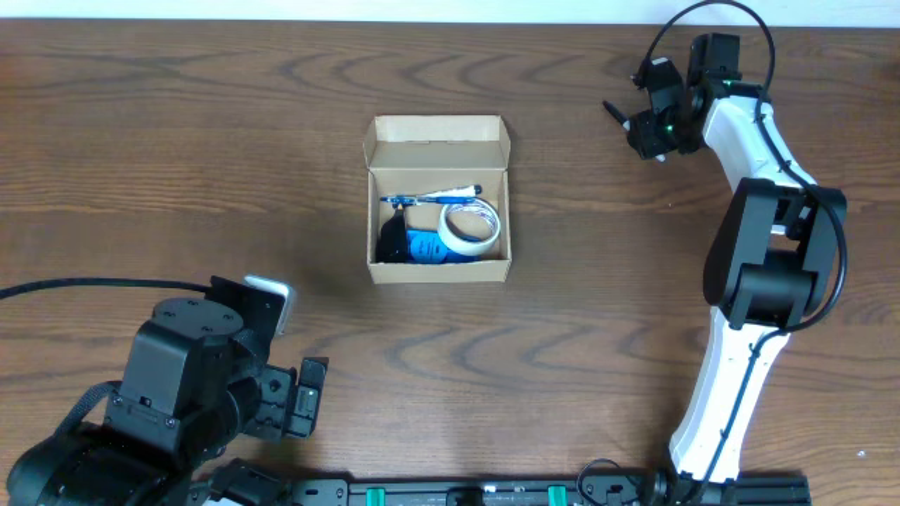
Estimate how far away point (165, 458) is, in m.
0.41
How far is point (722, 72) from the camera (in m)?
0.79
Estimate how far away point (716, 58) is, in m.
0.79
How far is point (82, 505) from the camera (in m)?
0.36
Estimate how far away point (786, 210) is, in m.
0.60
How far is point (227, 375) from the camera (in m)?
0.44
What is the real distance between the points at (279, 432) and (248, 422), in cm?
2.8
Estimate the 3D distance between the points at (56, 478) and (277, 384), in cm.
18.2
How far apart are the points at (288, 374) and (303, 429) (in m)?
0.06
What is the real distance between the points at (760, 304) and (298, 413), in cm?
42.7
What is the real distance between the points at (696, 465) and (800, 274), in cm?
23.1
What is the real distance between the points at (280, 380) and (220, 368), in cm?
10.1
